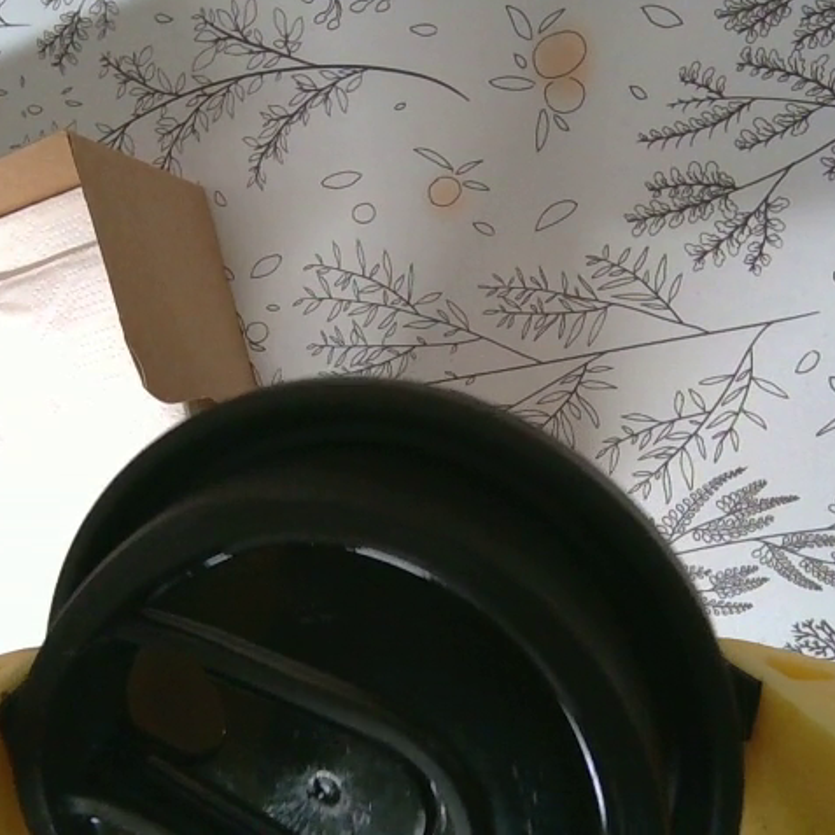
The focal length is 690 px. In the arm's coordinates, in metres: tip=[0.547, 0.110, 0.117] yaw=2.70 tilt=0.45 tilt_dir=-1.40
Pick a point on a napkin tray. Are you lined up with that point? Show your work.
Napkin tray: at (167, 277)
Going straight down, the gripper lands at: (381, 674)
Gap right in the image ≈ -0.071 m
Gap up in the image ≈ 0.065 m
Image right, in the arm's axes = (cos(yaw), sin(yaw)) = (cos(2.70), sin(2.70)) = (-0.904, 0.427)
Image up, in the arm's axes = (-sin(yaw), cos(yaw)) = (-0.427, -0.904)
Move = gap right * image right + gap up * image up = -0.071 * (-0.904, 0.427) + 0.065 * (-0.427, -0.904) = (0.036, -0.089) m
Target = tip + move = (0.547, 0.110) + (0.036, -0.089) = (0.583, 0.021) m
Length of the move = sqrt(0.036^2 + (-0.089)^2) = 0.096 m
Lined up (within 0.02 m)? 0.096 >= 0.02, so no
